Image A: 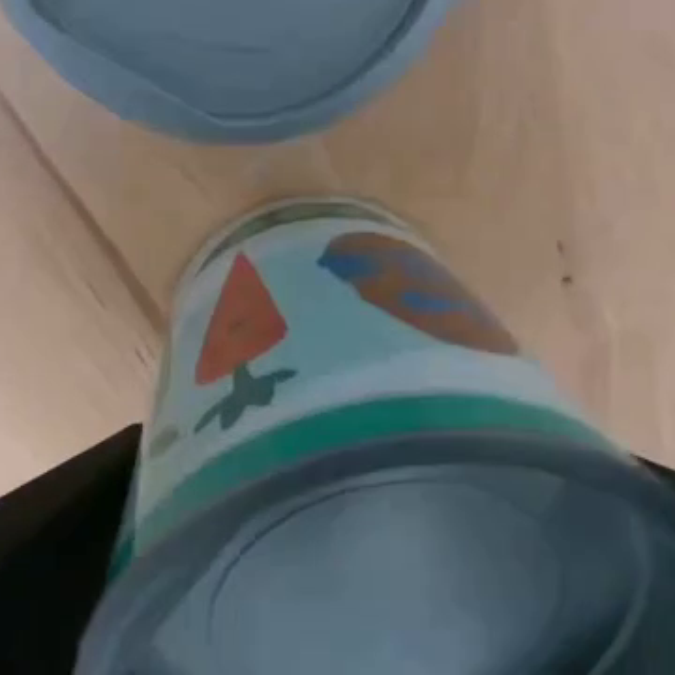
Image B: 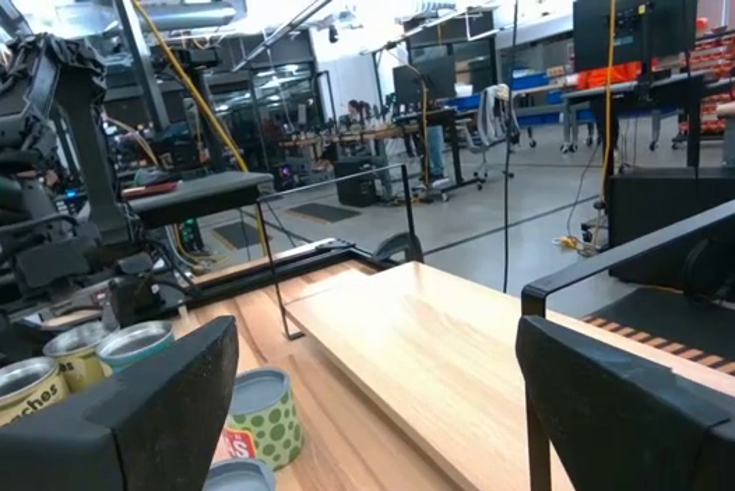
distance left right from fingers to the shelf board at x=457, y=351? 0.091 m right, approximately.
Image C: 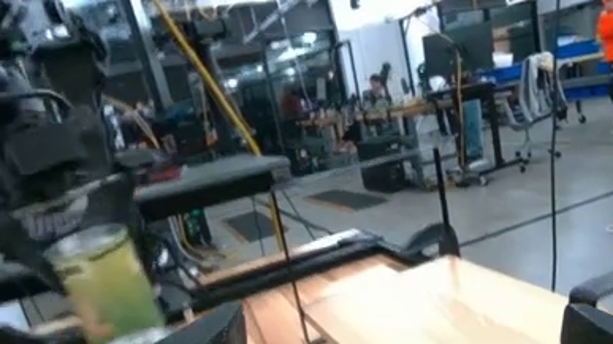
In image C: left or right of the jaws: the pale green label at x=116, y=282 Left, no doubt.
